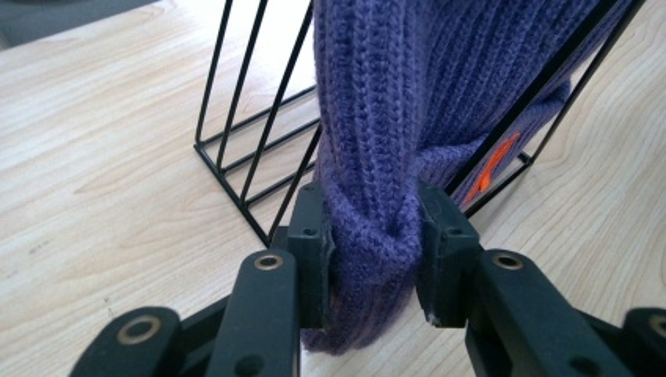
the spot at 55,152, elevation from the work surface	0.000 m
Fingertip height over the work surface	0.098 m
